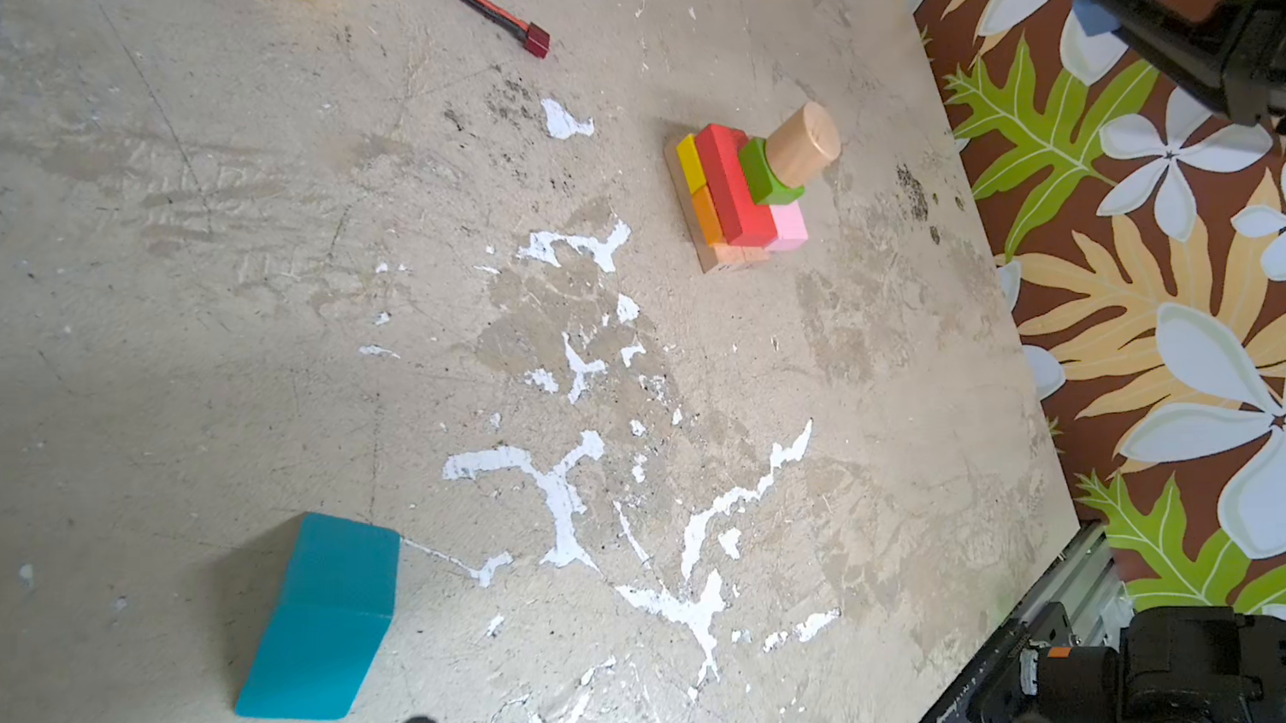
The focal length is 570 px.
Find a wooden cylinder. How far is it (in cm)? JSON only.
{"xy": [805, 144], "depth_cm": 29.1}
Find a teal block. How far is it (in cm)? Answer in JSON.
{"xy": [326, 631], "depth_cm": 17.0}
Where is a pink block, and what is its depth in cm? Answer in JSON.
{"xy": [788, 214], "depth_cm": 34.0}
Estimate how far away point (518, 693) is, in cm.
22.3
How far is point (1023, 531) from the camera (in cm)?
55.9
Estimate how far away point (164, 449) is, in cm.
17.3
